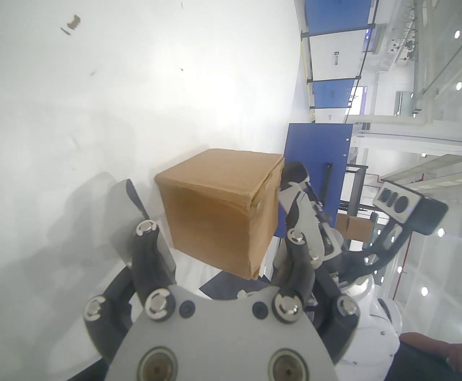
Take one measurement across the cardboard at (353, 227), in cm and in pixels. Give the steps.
Actual size: about 8.6 cm
Opposite edges: (351, 239), (356, 217)
Size in pixels = sqrt((356 - 351)^2 + (239 - 217)^2) = 23 px
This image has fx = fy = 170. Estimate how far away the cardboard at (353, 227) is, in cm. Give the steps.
Depth = focal length * actual size / size in pixels = 170 * 8.6 / 23 = 63.6 cm
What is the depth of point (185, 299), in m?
0.062
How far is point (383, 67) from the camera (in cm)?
426.3
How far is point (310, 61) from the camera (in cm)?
334.0
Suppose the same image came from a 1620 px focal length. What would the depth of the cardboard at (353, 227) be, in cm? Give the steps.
Depth = focal length * actual size / size in pixels = 1620 * 8.6 / 23 = 605.7 cm
